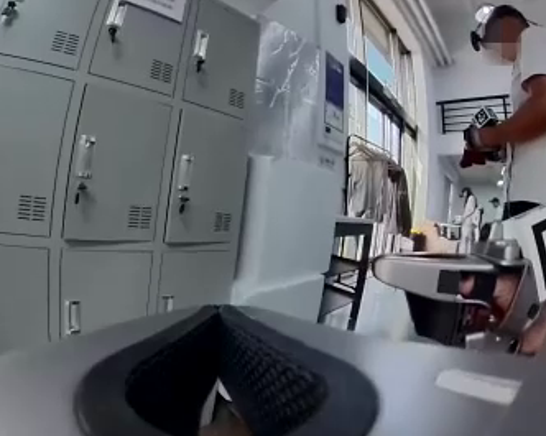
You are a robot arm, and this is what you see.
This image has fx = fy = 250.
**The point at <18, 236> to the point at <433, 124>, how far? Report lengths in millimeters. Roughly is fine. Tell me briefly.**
About 6779 mm apart.

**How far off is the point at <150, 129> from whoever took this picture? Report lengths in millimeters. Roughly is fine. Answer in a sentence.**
The point at <150, 129> sits about 623 mm away.

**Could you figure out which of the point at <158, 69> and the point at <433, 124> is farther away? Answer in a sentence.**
That would be the point at <433, 124>.

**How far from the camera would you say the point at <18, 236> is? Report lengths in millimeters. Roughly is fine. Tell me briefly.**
416 mm or so.

